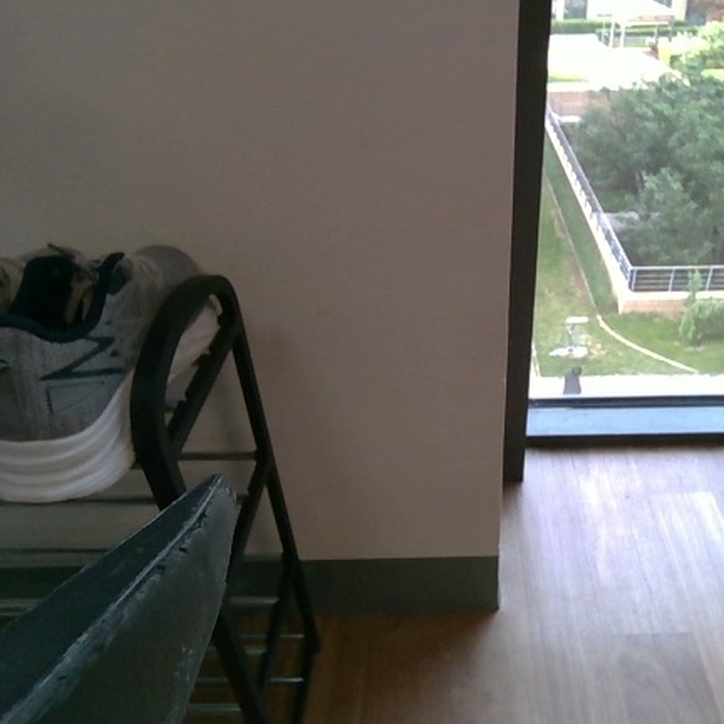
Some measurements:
Do you know how far the fingertips are from the rack at (173, 357) (centimetres)?
Answer:
38.2 cm
Do you know how far the fingertips are from the sneaker at (56, 389) (centimetres)?
Answer:
36.2 cm
